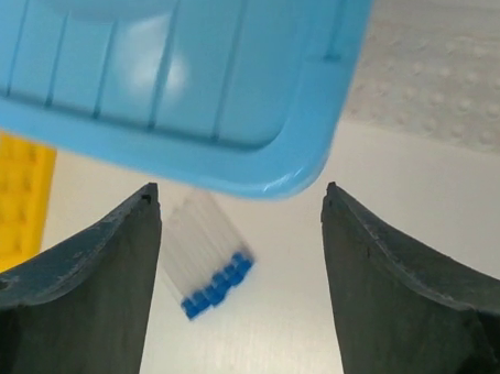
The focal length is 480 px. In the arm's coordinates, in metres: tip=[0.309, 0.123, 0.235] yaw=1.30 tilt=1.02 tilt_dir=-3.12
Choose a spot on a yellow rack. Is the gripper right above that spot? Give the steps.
Yellow rack: at (17, 194)
Where the gripper would land: (375, 179)
Error right in the image ≈ -0.364 m
Error up in the image ≈ -0.019 m
Image right, in the arm's axes = (cos(yaw), sin(yaw)) = (cos(1.30), sin(1.30)) = (0.267, 0.964)
Image up, in the arm's axes = (-sin(yaw), cos(yaw)) = (-0.964, 0.267)
Move = error right * image right + error up * image up = -0.364 * (0.267, 0.964) + (-0.019) * (-0.964, 0.267) = (-0.079, -0.356) m
Goal = tip + move = (0.309, 0.123) + (-0.079, -0.356) = (0.230, -0.233) m
Length of the move = sqrt((-0.079)^2 + (-0.356)^2) = 0.365 m
Lined up (within 0.02 m)? 0.365 >= 0.02, so no
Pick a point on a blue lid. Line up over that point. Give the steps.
Blue lid: at (178, 79)
Where the gripper would land: (375, 179)
Error right in the image ≈ -0.077 m
Error up in the image ≈ 0.056 m
Image right, in the arm's axes = (cos(yaw), sin(yaw)) = (cos(1.30), sin(1.30)) = (0.267, 0.964)
Image up, in the arm's axes = (-sin(yaw), cos(yaw)) = (-0.964, 0.267)
Move = error right * image right + error up * image up = -0.077 * (0.267, 0.964) + 0.056 * (-0.964, 0.267) = (-0.075, -0.059) m
Goal = tip + move = (0.309, 0.123) + (-0.075, -0.059) = (0.234, 0.064) m
Length of the move = sqrt((-0.075)^2 + (-0.059)^2) = 0.095 m
Lined up before moving (within 0.02 m)? 0.095 >= 0.02, so no
